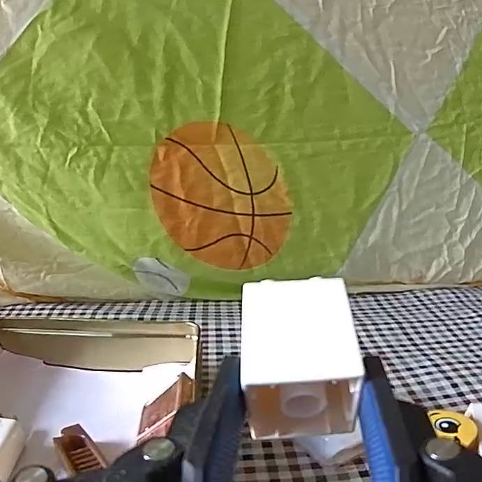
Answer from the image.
Input: Does the small white box at column 298, row 355 measure less than 1.3 cm from side to side? Answer in JSON.
Output: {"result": false}
Input: Depth of the small white box at column 298, row 355 from the viewer (cm)? Answer in JSON.
Output: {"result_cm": 10.9}
Input: Estimate the actual length of the small white box at column 298, row 355. Use cm. Answer in JSON.
Output: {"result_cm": 4.6}
